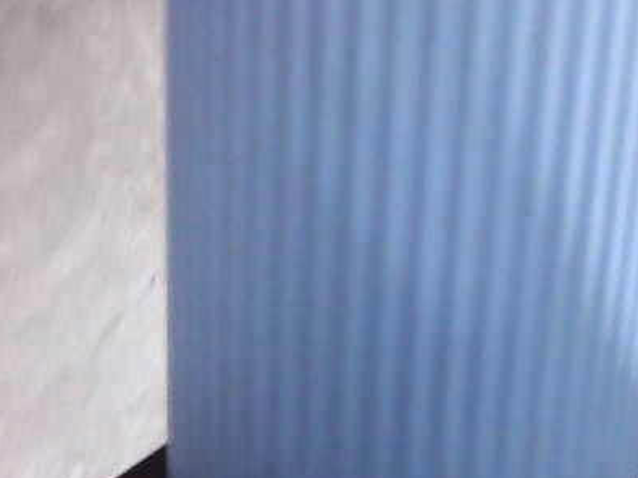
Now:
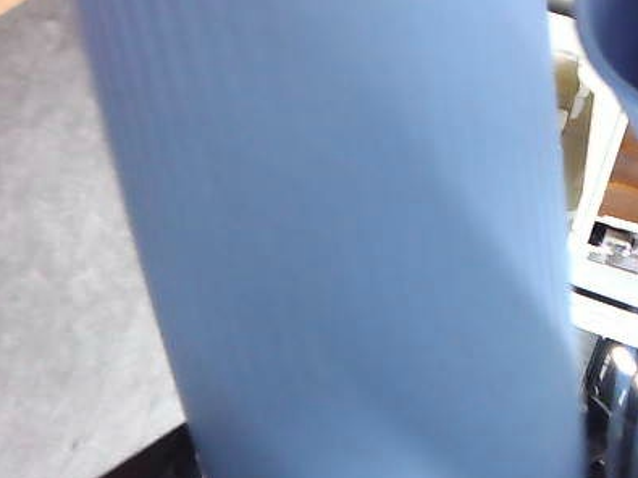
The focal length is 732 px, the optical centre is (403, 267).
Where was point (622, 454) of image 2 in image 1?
on the gripper
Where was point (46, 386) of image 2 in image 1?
[130, 210]
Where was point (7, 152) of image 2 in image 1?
out of view
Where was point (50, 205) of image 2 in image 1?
[146, 14]
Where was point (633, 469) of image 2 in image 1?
on the gripper
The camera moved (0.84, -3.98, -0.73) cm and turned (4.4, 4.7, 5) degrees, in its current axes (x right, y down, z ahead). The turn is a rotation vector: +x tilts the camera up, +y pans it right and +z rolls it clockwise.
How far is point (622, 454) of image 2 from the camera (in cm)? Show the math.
In image 1: it moves with the camera, so can't triangulate
Estimated depth ≈ 11.6 cm
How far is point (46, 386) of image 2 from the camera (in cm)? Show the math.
In image 1: (130, 210)
Lens distortion: small
Corrected for the turn = (130, 210) rotated by (-4.4, -4.7, -5) degrees = (58, 293)
Parallax in y = 293 - 386 = -93 px
Pixels from centre = 293 - 267 = 26 px
Depth = (focal length * move down - pixels from centre * move ahead) / parallax = (732 * (-3.98) - 26 * (-0.73)) / (-93) = (-2913.36 - (-18.98)) / (-93) = -2894.38 / (-93) = 31.1 cm
